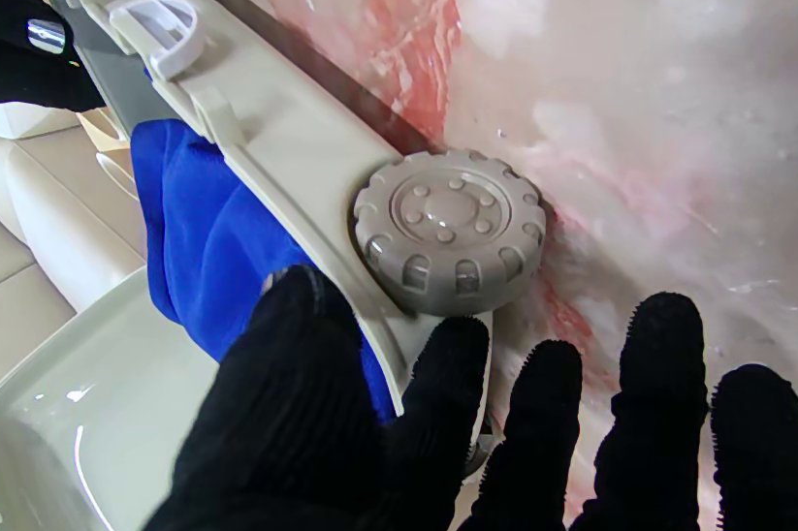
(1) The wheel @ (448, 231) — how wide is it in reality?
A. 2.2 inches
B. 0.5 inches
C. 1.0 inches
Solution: A. 2.2 inches
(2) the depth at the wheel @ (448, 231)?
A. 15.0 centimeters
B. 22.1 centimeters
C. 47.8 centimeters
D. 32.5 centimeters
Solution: A. 15.0 centimeters
